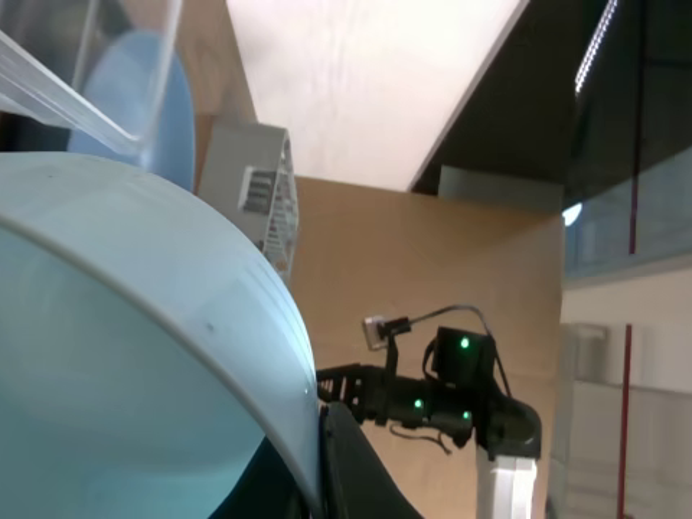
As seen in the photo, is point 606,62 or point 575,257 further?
point 575,257

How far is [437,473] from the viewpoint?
3.546ft

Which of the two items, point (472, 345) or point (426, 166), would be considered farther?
point (426, 166)

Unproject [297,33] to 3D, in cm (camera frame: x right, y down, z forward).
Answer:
(-6.9, -31.9, 65.7)

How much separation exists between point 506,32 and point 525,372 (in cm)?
83.7

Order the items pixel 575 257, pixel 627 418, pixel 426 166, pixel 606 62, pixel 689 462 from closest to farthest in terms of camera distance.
1. pixel 606 62
2. pixel 426 166
3. pixel 575 257
4. pixel 689 462
5. pixel 627 418

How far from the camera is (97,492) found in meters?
0.128

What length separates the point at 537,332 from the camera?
48.74 inches

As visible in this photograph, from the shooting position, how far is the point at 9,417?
12.2 cm

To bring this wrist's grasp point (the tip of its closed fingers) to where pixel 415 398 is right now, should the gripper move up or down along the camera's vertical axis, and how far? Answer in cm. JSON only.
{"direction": "down", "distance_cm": 13.1}

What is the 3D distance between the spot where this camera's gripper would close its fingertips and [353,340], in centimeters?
110.9

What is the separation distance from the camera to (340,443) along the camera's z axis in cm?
7.3

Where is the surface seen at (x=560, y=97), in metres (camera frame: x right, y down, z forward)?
(0.395, -0.301, 0.898)

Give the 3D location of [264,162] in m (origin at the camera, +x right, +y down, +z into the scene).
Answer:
(-0.109, -0.129, 0.615)

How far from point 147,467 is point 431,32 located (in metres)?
0.662

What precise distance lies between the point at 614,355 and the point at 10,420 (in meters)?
2.820

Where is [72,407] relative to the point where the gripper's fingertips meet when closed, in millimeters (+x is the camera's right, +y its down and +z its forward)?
(-72, 9, 36)

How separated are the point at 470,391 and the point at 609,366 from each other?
92.75 inches

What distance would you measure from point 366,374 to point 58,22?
17.26 inches

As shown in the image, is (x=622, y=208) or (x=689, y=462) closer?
(x=622, y=208)

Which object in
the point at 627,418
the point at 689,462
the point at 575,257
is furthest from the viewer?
the point at 627,418

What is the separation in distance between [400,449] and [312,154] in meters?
0.697

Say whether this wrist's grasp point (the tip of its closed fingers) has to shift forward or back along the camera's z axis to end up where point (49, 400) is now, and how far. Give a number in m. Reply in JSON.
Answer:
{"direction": "forward", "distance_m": 0.033}

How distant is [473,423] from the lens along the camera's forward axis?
571 mm

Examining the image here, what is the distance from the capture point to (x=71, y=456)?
13.0cm

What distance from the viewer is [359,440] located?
7.5cm

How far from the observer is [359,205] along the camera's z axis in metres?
1.243
